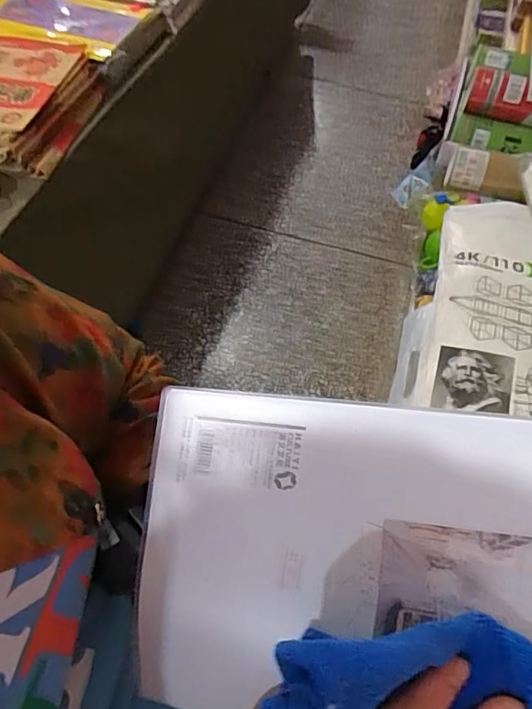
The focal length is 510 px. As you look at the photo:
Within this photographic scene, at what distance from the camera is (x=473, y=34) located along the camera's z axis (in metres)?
1.710

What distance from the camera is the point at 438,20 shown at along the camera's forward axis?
219.2 centimetres

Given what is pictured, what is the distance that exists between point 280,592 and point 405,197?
3.787 ft

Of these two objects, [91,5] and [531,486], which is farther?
[91,5]

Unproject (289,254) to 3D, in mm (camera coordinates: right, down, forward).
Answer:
(69, -280, 1466)

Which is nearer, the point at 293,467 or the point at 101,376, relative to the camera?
the point at 293,467

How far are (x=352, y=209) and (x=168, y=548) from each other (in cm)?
143.3

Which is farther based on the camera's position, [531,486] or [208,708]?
[208,708]

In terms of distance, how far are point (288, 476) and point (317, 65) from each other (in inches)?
83.25

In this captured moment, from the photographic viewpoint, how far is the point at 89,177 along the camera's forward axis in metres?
0.960

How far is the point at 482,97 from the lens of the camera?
0.818 metres

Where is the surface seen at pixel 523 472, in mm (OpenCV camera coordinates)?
(130, 60, 246)

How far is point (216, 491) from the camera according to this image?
0.283 meters

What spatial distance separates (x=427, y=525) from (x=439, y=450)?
0.039m

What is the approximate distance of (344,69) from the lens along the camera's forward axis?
6.552 ft

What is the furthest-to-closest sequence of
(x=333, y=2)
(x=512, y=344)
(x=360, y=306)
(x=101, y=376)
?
(x=333, y=2), (x=360, y=306), (x=512, y=344), (x=101, y=376)

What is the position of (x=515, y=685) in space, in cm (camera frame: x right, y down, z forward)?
(11.3, 15.0, 21.4)

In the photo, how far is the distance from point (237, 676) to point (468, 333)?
0.463 m

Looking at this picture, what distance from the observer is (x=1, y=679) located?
0.758ft

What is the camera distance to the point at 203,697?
0.279 metres

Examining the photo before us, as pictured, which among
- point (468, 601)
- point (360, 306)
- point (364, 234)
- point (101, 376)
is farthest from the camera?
point (364, 234)

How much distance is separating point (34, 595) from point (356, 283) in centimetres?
127.1

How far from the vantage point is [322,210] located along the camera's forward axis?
156.9cm
